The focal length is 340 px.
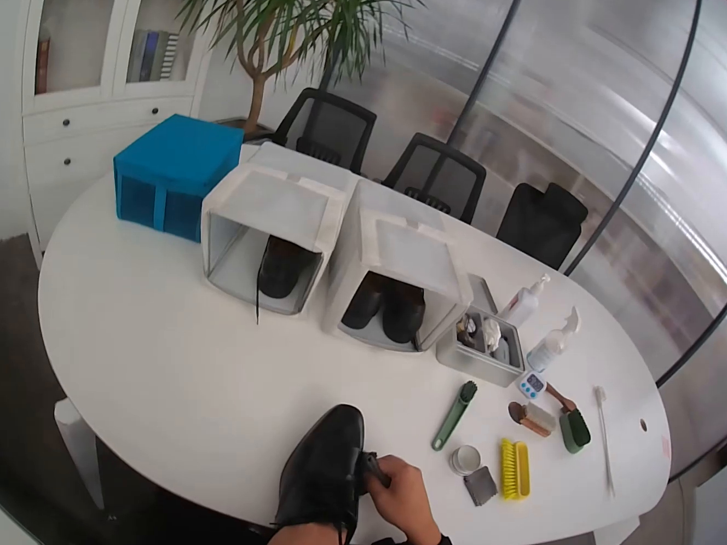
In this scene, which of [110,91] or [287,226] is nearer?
[287,226]

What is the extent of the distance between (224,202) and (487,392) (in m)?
0.656

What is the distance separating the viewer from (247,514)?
1.077 feet

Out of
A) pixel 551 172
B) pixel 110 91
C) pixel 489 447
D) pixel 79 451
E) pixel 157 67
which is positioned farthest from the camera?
pixel 551 172

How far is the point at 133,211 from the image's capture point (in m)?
0.589

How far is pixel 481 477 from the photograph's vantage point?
50.7 centimetres

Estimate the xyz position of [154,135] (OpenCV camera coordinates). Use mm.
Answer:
(-501, -338, 652)

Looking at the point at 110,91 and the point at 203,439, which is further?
the point at 110,91

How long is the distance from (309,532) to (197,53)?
156.9 cm

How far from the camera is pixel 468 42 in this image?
184.0cm

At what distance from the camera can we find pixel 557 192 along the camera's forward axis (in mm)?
1309

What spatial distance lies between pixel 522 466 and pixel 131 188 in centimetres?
98.5

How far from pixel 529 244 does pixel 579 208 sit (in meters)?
0.322

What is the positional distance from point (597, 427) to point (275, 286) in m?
0.964

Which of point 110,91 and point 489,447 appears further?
point 110,91

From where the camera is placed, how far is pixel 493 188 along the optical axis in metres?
1.916

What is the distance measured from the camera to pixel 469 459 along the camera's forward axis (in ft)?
1.704

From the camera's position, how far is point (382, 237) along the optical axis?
596mm

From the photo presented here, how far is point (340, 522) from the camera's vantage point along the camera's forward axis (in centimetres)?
30.9

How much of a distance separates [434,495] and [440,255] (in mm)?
442

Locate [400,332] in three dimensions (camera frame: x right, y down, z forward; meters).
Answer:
(0.080, 0.128, 0.707)

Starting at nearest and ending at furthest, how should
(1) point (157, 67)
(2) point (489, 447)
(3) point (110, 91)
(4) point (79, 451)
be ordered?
(4) point (79, 451)
(2) point (489, 447)
(3) point (110, 91)
(1) point (157, 67)

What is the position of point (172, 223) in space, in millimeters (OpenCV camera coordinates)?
(-399, -104, 619)
